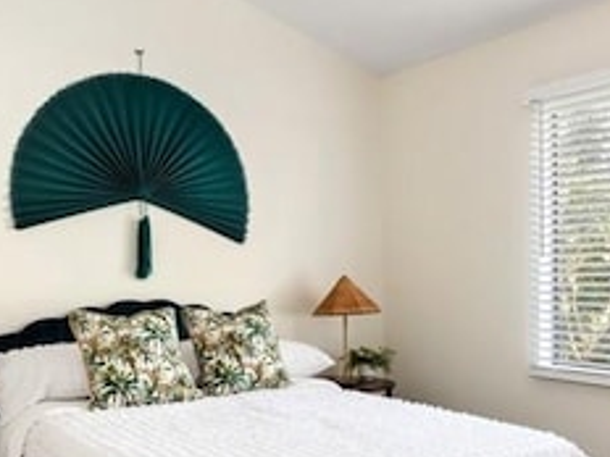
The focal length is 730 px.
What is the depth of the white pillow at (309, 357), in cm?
368.4
